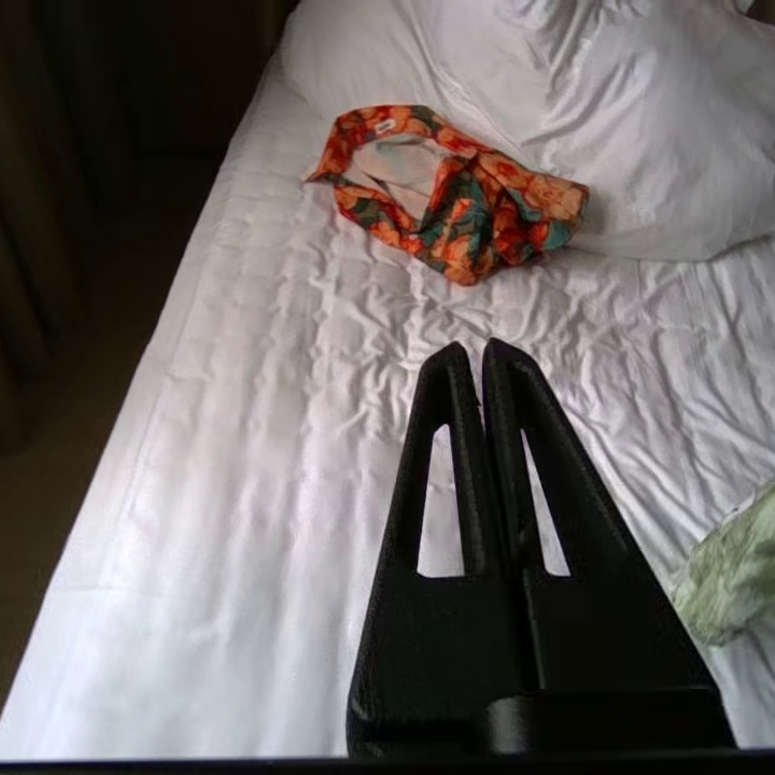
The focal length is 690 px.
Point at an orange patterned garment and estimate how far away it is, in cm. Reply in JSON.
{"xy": [435, 192], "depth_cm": 102.6}
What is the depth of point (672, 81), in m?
1.028
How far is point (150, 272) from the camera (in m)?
1.769
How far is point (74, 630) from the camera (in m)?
0.636
